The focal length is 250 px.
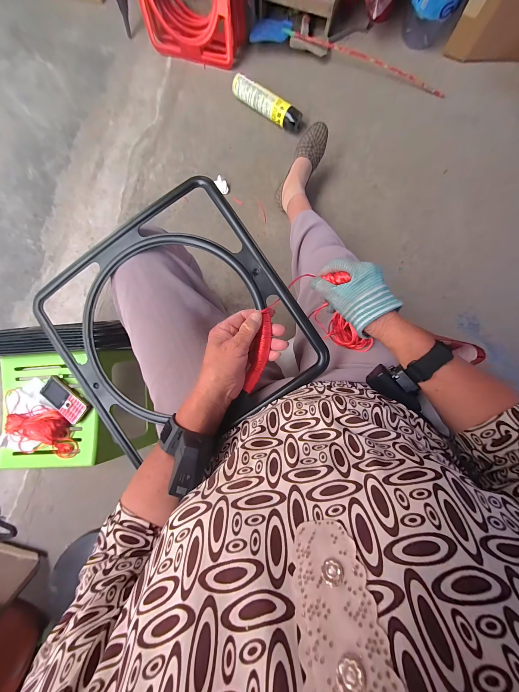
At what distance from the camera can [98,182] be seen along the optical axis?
0.953 meters

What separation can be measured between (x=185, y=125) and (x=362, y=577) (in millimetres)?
1265

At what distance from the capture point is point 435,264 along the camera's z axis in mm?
800

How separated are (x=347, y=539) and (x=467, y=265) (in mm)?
934

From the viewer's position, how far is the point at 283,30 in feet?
2.820

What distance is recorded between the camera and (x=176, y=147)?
915 millimetres

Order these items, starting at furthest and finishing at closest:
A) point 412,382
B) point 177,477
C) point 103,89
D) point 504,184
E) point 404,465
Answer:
1. point 103,89
2. point 504,184
3. point 412,382
4. point 177,477
5. point 404,465

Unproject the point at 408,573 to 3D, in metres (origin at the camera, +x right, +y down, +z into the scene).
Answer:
(0.083, 0.127, 0.138)

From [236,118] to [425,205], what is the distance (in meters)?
0.731

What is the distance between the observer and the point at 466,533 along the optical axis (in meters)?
0.155

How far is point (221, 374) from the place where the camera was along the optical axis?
0.962 ft

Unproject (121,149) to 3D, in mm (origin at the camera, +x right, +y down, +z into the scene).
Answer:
(-526, -751, 944)

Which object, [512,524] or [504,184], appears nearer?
[512,524]

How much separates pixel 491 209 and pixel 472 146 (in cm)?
22.5

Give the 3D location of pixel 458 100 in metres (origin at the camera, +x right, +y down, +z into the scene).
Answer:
(0.665, -0.821, 0.827)

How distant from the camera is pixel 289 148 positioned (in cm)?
87.9

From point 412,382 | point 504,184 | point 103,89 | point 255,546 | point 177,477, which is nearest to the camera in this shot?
point 255,546

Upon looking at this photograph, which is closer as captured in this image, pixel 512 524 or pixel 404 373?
pixel 512 524

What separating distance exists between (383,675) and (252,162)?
1.128 meters

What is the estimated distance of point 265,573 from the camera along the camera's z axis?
154 millimetres

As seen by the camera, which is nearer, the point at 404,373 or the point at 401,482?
the point at 401,482

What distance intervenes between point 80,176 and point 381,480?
134.3 centimetres

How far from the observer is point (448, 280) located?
2.599ft
